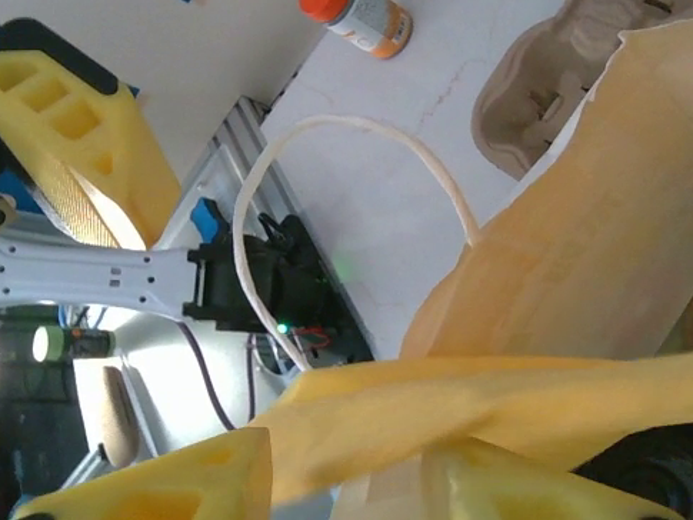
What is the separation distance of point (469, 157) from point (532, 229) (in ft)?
1.010

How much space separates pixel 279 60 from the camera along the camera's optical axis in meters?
0.730

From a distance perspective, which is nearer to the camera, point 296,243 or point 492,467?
point 492,467

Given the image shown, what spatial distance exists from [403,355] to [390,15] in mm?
428

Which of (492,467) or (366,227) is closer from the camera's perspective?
(492,467)

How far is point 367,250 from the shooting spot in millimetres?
559

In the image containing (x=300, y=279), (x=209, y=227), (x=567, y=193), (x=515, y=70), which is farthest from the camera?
(x=209, y=227)

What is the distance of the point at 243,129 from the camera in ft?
2.420

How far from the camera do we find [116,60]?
641 millimetres

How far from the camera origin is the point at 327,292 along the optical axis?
58.0cm

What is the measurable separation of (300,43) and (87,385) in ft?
2.061

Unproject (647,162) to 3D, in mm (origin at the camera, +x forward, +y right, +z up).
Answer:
(218, 117, 38)

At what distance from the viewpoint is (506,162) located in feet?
1.251

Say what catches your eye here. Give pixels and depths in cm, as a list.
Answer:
- pulp carrier [599, 40]: 34.9 cm
- orange-capped bottle [356, 9]: 50.6 cm

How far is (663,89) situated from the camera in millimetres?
183

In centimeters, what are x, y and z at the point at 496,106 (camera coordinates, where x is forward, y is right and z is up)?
(39.8, 10.6, 10.9)

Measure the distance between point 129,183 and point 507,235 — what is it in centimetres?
12.3

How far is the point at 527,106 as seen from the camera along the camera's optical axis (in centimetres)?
40.4
